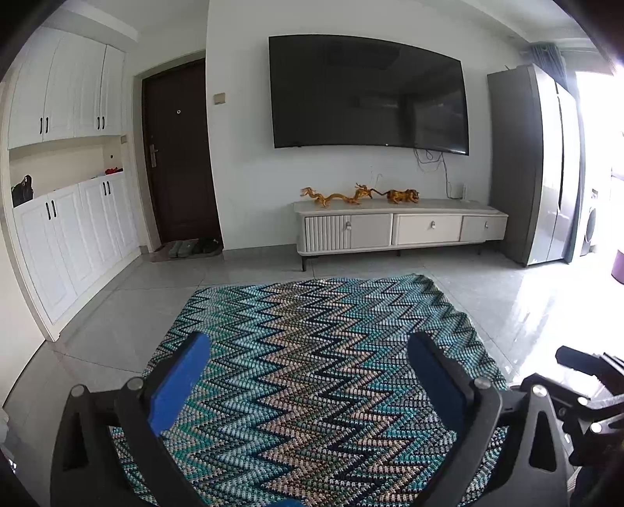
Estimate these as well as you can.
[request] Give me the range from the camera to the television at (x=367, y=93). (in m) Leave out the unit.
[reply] 1.34
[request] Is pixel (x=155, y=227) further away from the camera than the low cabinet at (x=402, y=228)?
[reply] yes
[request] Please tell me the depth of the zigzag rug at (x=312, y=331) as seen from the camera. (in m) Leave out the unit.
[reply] 0.41
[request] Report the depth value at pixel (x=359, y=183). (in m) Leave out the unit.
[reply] 1.68
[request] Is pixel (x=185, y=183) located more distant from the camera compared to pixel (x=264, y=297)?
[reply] yes
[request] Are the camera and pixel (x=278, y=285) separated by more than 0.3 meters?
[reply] yes
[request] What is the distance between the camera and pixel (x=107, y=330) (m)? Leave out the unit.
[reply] 1.10
